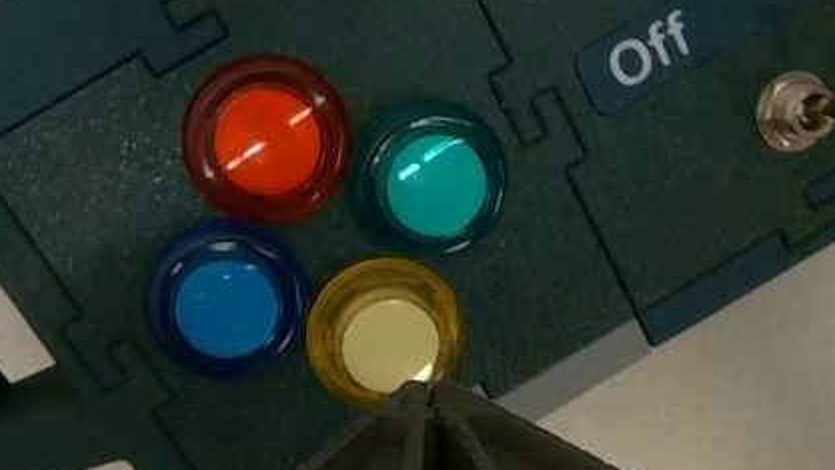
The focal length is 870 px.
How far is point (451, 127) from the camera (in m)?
0.169
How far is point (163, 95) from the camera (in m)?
0.165
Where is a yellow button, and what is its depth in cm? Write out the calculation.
Location: (385, 335)
Endpoints: (309, 357), (457, 298)
Size in the image = √((457 - 309)² + (357 - 298)²) = 159 px
Physical size ≈ 3.3 cm
Distance = focal length × physical size / size in the image = 870 × 3.3 / 159 = 18.1 cm
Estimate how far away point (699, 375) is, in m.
0.292
